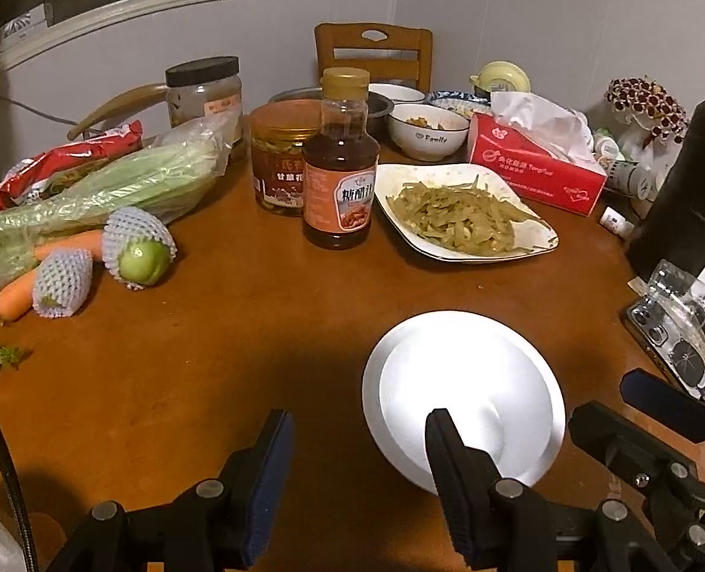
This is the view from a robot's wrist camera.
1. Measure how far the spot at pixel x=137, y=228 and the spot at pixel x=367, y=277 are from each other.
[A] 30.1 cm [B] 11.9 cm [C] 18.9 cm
[C]
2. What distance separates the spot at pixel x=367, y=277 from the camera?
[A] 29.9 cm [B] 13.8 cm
[A]
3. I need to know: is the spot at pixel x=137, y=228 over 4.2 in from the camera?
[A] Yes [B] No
[A]
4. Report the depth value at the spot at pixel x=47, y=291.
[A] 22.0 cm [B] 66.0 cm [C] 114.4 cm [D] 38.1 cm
[A]
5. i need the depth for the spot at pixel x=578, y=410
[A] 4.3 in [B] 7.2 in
[A]
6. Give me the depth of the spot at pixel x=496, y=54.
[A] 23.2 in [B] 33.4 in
[B]
